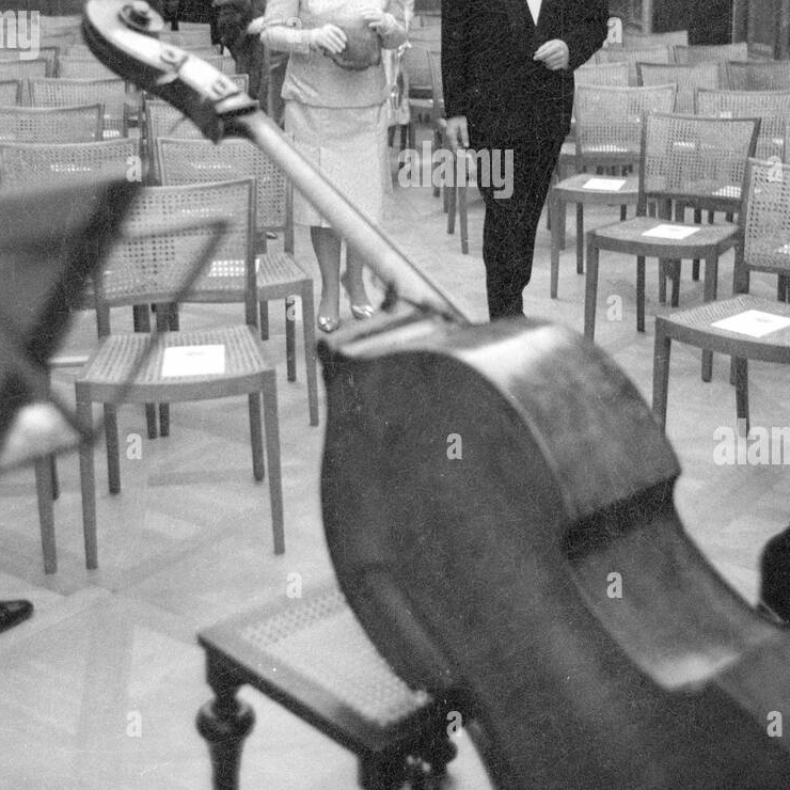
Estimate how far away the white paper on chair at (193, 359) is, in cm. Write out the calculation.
Edge pixels: (161, 364), (226, 359)
True span ≈ 16.6 cm
Span in the image = √((226 - 161)² + (364 - 359)²) = 65 px
Focal length ≈ 1270 px
Distance from the camera = focal length × true span / span in the image = 1270 × 16.6 / 65 = 324.3 cm
